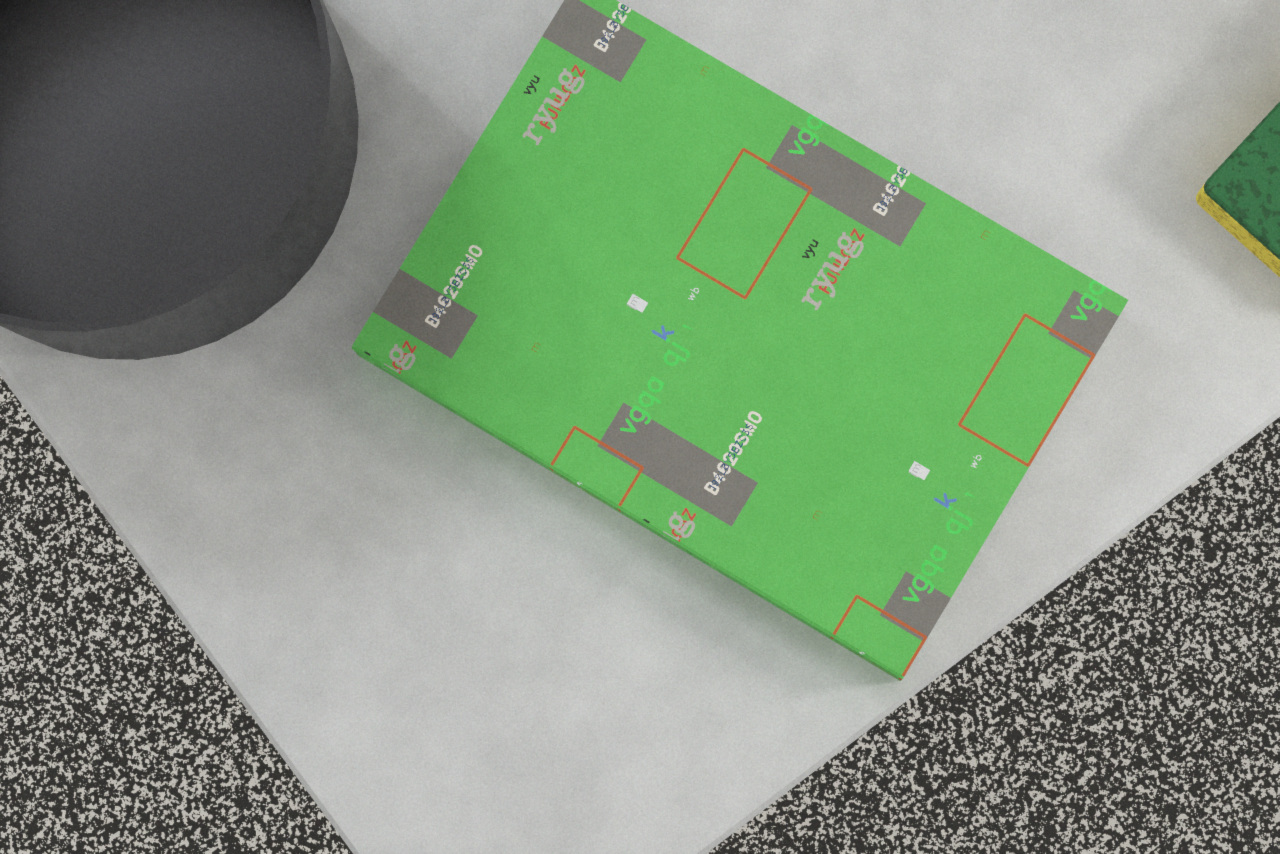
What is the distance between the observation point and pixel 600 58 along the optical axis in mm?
1172

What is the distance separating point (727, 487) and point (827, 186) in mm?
110

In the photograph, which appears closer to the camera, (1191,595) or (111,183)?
(111,183)

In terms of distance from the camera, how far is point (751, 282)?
1161 mm

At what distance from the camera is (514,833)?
1169mm

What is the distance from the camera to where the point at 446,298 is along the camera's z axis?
116.5cm

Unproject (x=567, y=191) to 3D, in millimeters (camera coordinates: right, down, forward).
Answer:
(-25, -82, 1167)

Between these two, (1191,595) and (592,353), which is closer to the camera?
(592,353)

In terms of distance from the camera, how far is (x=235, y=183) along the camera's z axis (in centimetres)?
119.3

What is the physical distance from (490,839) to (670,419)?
16.0 centimetres

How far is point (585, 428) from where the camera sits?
115.8 centimetres

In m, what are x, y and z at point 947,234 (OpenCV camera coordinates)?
(0.106, -0.067, 1.160)

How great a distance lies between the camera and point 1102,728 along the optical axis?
1.898 metres

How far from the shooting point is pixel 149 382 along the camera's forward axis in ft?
3.906

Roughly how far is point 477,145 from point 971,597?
0.767 ft

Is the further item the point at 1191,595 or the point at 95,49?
the point at 1191,595

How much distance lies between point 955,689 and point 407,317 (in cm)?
80.5

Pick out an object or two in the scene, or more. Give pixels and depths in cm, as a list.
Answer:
- book (740, 328): 116.0 cm
